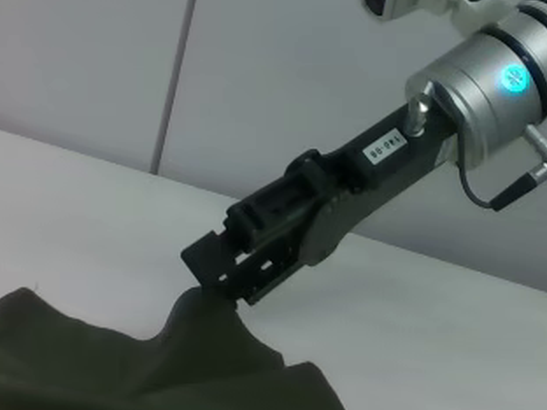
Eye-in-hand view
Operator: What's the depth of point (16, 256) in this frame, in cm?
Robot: 60.0 cm
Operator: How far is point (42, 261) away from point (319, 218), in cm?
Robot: 16.7 cm
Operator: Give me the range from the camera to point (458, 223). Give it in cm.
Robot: 78.5 cm
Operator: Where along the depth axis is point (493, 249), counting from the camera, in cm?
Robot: 78.3 cm
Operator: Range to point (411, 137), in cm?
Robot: 53.3 cm
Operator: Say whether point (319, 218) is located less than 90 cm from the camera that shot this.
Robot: yes
